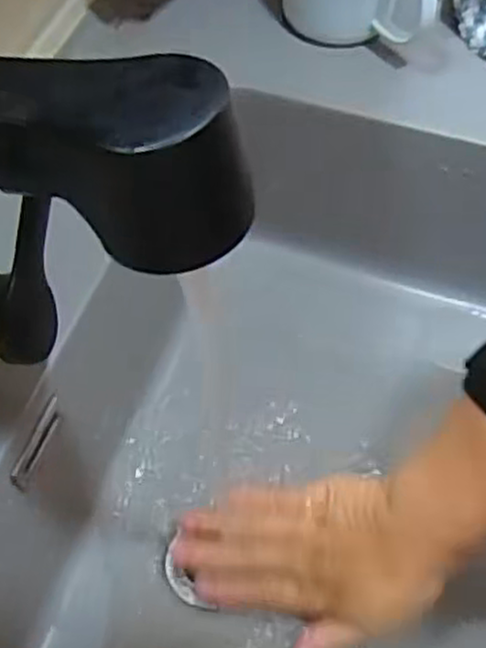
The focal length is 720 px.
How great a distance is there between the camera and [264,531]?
0.441 m

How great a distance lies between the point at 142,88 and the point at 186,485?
362 millimetres

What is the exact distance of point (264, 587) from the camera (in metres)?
0.438

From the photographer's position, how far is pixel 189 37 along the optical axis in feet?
1.943

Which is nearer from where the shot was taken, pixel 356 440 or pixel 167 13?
pixel 356 440

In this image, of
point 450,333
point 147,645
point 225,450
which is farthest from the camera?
point 450,333

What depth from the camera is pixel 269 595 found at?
1.431 ft

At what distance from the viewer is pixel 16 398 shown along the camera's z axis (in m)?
0.398

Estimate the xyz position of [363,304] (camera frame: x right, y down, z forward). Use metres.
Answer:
(0.097, -0.013, 0.607)

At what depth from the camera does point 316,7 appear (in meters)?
0.567

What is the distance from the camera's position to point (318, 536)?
42.9 centimetres

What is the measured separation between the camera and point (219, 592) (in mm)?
452

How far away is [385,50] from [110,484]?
1.262 feet

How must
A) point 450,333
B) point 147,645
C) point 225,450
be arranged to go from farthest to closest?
point 450,333
point 225,450
point 147,645

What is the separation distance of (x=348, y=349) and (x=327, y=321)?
0.096 feet

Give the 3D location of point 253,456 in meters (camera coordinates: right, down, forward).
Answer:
(0.007, 0.099, 0.528)

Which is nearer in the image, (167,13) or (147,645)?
(147,645)

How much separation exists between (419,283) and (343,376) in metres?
0.110

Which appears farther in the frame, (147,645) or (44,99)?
(147,645)

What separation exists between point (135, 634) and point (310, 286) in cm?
30.8

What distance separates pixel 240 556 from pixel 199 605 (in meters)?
0.049

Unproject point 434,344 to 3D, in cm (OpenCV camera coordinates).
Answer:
(14.9, 1.9, 58.6)

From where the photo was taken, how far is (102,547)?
1.559ft
